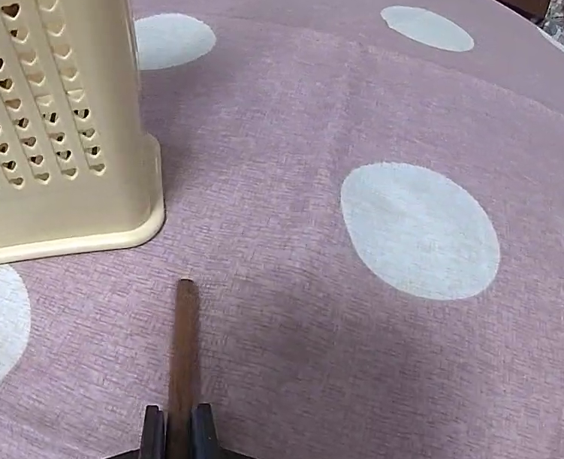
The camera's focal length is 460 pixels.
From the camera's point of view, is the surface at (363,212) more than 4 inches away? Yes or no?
Yes
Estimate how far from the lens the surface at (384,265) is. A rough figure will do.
7 inches or so.
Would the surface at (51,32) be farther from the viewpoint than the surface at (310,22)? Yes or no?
No
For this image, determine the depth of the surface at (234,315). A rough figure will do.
6 inches.
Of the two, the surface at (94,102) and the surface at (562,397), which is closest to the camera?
the surface at (94,102)
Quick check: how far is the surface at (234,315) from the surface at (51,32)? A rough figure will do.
Close to 4 inches.
